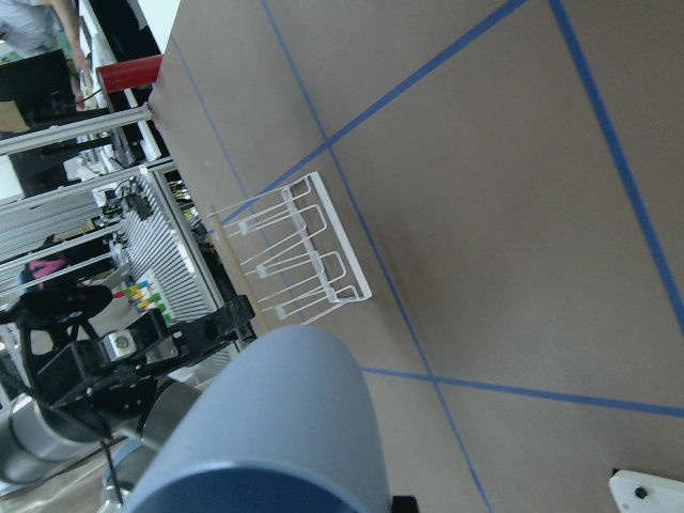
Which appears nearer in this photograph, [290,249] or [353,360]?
[353,360]

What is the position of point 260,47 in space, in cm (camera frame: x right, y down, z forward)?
(-13.0, -33.0, 78.4)

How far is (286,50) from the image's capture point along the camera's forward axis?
28.72 inches

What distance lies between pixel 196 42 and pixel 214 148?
233 mm

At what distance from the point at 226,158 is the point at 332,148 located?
43.8 cm

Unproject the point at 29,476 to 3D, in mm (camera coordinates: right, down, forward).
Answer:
(-297, 211, 466)

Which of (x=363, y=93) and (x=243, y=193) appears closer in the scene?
(x=363, y=93)

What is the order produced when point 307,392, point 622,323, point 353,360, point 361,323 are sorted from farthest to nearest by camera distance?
point 361,323 → point 622,323 → point 353,360 → point 307,392

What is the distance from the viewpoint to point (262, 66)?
0.81 m

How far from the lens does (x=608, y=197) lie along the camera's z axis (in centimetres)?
42.0

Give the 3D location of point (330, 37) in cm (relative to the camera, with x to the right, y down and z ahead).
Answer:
(-1.5, -28.0, 63.5)

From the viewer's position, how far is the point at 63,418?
0.42 meters

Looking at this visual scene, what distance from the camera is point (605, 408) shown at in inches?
20.17

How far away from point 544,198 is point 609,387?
20.5 centimetres

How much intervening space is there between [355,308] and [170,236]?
4.478 feet

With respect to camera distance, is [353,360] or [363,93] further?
[363,93]

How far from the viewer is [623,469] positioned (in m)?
0.52

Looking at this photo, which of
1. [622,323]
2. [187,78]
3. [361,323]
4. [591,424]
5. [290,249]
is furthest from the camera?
[187,78]

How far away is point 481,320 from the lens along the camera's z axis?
0.62 m

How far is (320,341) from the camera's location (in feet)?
0.60

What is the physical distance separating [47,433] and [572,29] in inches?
21.70

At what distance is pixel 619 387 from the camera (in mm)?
488
